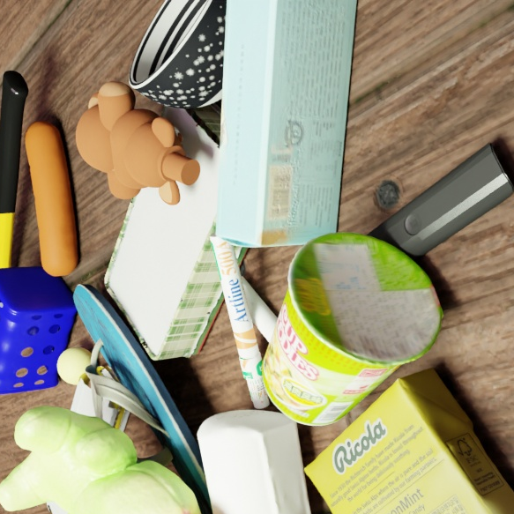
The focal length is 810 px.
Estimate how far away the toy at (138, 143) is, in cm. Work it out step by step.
Opposite edges: (91, 98), (192, 184)
Physical size ≈ 10.3 cm
Size in the image = √((192 − 91)² + (184 − 98)²) = 133 px
Distance from the camera = focal length × physical size ÷ size in the image = 810 × 10.3 ÷ 133 = 62.7 cm
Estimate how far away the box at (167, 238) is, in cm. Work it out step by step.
Opposite edges: (213, 140), (144, 347)
Physical size ≈ 18.3 cm
Size in the image = √((213 − 144)² + (347 − 140)²) = 218 px
Distance from the camera = focal length × physical size ÷ size in the image = 810 × 18.3 ÷ 218 = 68.0 cm
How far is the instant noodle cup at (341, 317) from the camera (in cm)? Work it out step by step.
Opposite edges: (334, 232), (334, 422)
Physical size ≈ 12.3 cm
Size in the image = 422 − 232 = 190 px
Distance from the camera = focal length × physical size ÷ size in the image = 810 × 12.3 ÷ 190 = 52.4 cm
